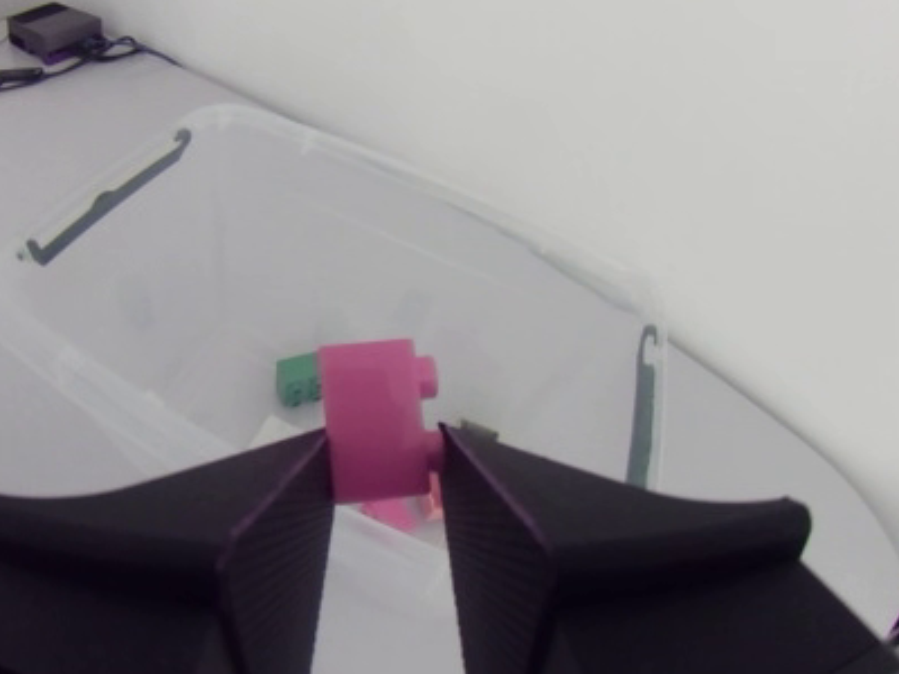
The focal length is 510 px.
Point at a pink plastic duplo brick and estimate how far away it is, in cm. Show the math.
Position in the image: (378, 403)
Edge pixels: (374, 342), (390, 503)
Size in the image = √((390 - 374)² + (503 - 342)²) = 162 px
Actual size ≈ 3.1 cm
Depth = focal length · actual size / size in the image = 510 · 3.1 / 162 = 9.8 cm
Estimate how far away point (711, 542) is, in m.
0.038
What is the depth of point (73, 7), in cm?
75.8
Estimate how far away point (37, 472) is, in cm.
27.0
